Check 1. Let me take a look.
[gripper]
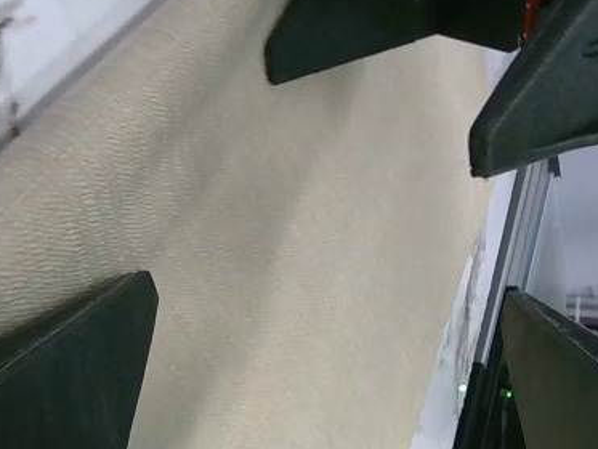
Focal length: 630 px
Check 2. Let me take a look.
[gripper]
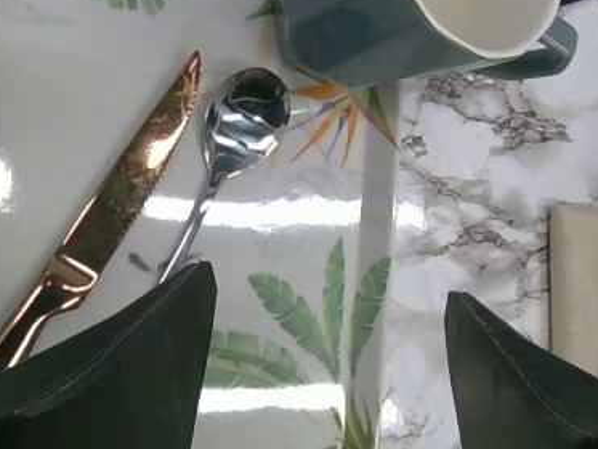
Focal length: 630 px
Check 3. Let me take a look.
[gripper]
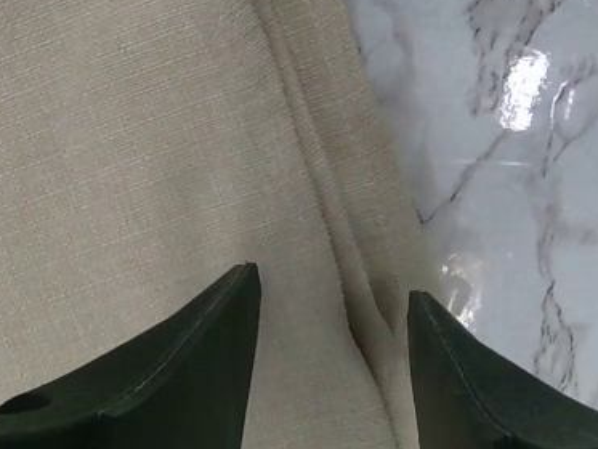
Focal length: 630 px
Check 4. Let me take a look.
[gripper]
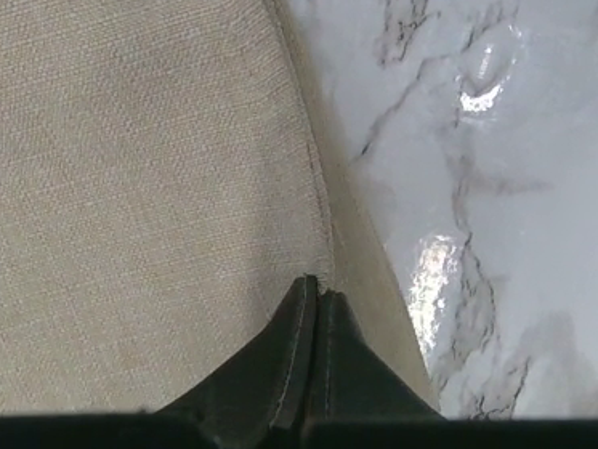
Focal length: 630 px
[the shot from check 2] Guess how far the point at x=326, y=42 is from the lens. 25.7 centimetres
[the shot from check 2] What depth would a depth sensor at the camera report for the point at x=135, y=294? 27.3 centimetres
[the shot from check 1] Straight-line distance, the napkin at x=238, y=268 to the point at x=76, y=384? 8.8 centimetres
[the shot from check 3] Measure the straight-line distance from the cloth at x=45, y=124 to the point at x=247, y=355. 8.0 centimetres
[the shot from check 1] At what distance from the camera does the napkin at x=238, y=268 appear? 19.7 centimetres
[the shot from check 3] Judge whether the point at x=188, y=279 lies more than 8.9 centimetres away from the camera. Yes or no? yes
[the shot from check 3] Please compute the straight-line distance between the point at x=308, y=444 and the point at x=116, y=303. 6.6 centimetres
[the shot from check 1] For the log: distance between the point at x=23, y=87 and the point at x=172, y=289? 6.3 centimetres
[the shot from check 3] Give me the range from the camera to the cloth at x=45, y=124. 16.6 centimetres
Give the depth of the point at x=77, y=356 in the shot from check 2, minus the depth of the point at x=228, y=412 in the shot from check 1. -9.3 centimetres
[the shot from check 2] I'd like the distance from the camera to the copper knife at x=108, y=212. 26.4 centimetres
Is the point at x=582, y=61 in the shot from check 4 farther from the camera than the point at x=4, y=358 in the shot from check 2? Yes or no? no
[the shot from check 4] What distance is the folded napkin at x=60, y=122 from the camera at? 15.6 centimetres
